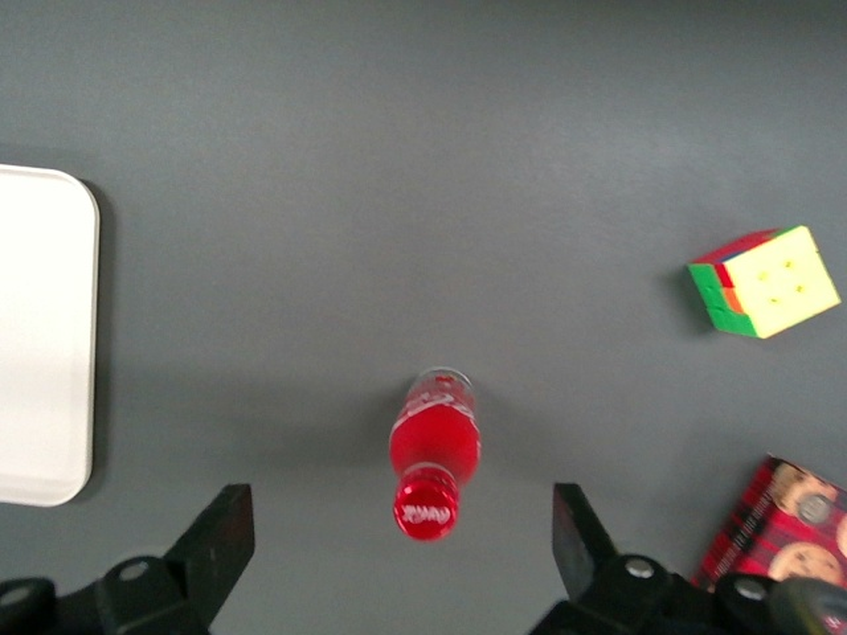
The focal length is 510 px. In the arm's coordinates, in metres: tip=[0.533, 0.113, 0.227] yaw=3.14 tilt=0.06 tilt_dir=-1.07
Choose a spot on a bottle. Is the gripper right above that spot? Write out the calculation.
Bottle: at (433, 443)
Where the gripper would land: (428, 362)
Error right in the image ≈ 0.007 m
Error up in the image ≈ -0.020 m
Image right, in the arm's axes = (cos(yaw), sin(yaw)) = (cos(3.14), sin(3.14)) = (-1.000, 0.002)
Image up, in the arm's axes = (-sin(yaw), cos(yaw)) = (-0.002, -1.000)
Move = error right × image right + error up × image up = 0.007 × (-1.000, 0.002) + (-0.020) × (-0.002, -1.000) = (-0.007, 0.020) m
Target = tip + move = (0.533, 0.113) + (-0.007, 0.020) = (0.526, 0.133) m
Distance to move = √((-0.007)² + 0.020²) = 0.021 m
Lined up (within 0.02 m)? 0.021 ≥ 0.02, so no
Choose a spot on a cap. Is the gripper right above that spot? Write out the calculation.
Cap: at (428, 490)
Where the gripper would land: (428, 362)
Error right in the image ≈ 0.006 m
Error up in the image ≈ -0.027 m
Image right, in the arm's axes = (cos(yaw), sin(yaw)) = (cos(3.14), sin(3.14)) = (-1.000, 0.002)
Image up, in the arm's axes = (-sin(yaw), cos(yaw)) = (-0.002, -1.000)
Move = error right × image right + error up × image up = 0.006 × (-1.000, 0.002) + (-0.027) × (-0.002, -1.000) = (-0.006, 0.027) m
Target = tip + move = (0.533, 0.113) + (-0.006, 0.027) = (0.527, 0.140) m
Distance to move = √((-0.006)² + 0.027²) = 0.028 m
Lined up (within 0.02 m)? 0.028 ≥ 0.02, so no
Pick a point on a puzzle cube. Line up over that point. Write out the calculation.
Puzzle cube: at (765, 281)
Where the gripper would land: (428, 362)
Error right in the image ≈ 0.225 m
Error up in the image ≈ 0.058 m
Image right, in the arm's axes = (cos(yaw), sin(yaw)) = (cos(3.14), sin(3.14)) = (-1.000, 0.002)
Image up, in the arm's axes = (-sin(yaw), cos(yaw)) = (-0.002, -1.000)
Move = error right × image right + error up × image up = 0.225 × (-1.000, 0.002) + 0.058 × (-0.002, -1.000) = (-0.225, -0.058) m
Target = tip + move = (0.533, 0.113) + (-0.225, -0.058) = (0.308, 0.055) m
Distance to move = √((-0.225)² + (-0.058)²) = 0.232 m
Lined up before moving (within 0.02 m)? 0.232 ≥ 0.02, so no
